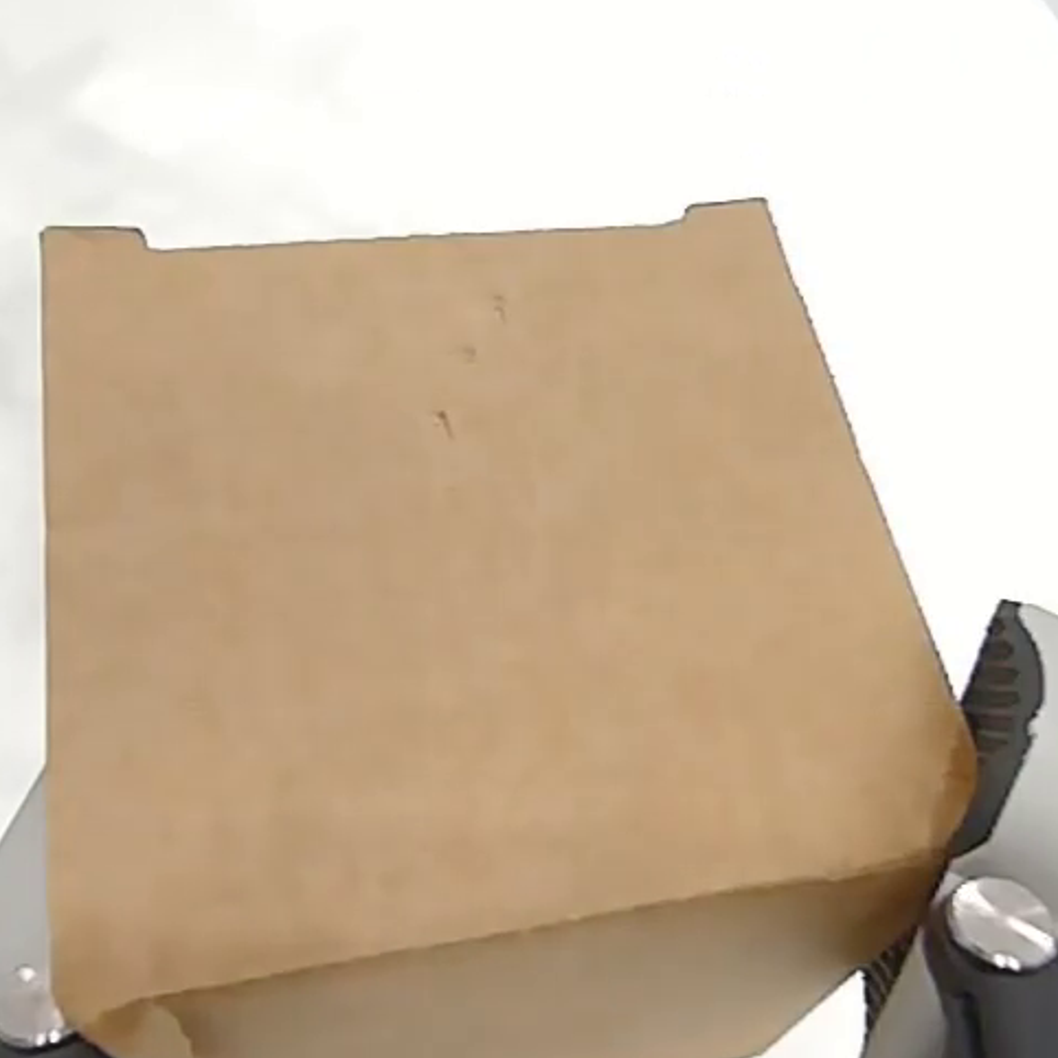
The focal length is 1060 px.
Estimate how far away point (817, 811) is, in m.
0.091
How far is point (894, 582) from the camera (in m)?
0.101
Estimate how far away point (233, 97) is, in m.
0.347
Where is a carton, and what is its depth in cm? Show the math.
Position in the image: (446, 558)
Edge pixels: (47, 698), (940, 663)
Size in pixels = sqrt((940 - 47)^2 + (698 - 663)^2) = 894 px
Actual size: about 7.8 cm
Depth = focal length * actual size / size in pixels = 1060 * 7.8 / 894 = 9.2 cm
